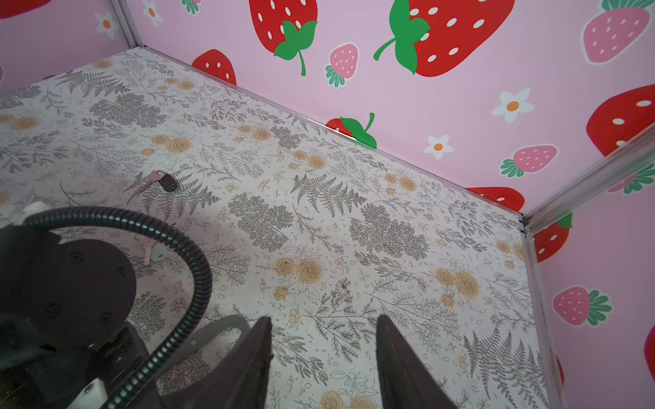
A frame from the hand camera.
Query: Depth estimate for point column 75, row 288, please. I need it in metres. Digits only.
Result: 0.131
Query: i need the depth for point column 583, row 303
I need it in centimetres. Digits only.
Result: 39.3
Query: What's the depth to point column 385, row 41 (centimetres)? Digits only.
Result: 45.6
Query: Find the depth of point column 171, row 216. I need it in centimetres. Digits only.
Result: 38.6
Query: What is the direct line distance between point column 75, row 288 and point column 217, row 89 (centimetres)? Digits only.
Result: 59.8
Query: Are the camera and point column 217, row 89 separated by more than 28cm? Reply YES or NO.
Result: YES.
